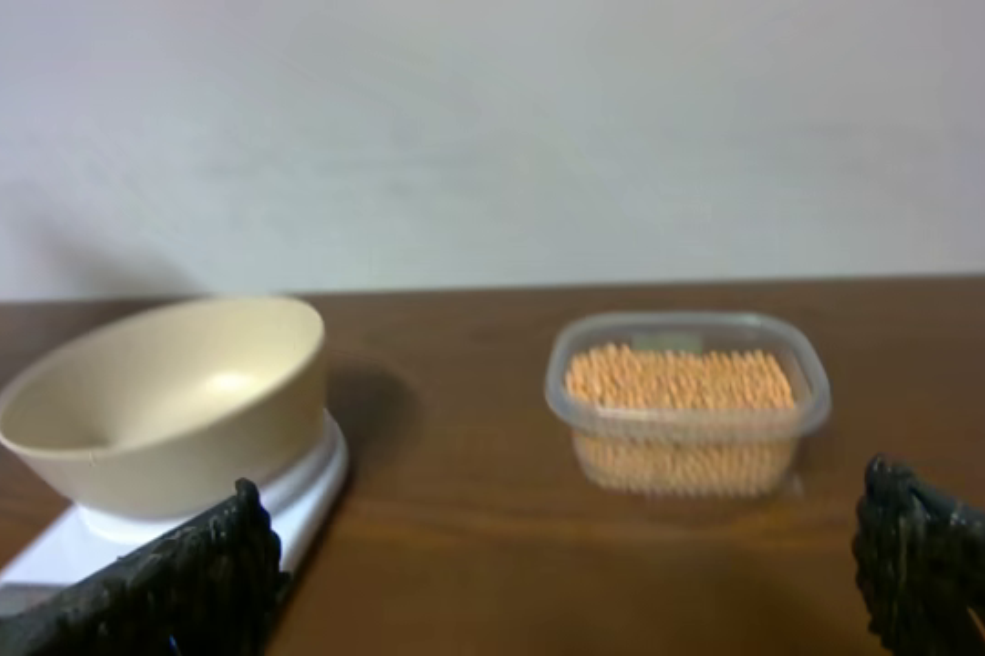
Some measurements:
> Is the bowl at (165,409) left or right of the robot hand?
left
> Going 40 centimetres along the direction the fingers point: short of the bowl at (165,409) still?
no
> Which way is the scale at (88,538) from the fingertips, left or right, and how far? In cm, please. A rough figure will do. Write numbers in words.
twenty-six centimetres left
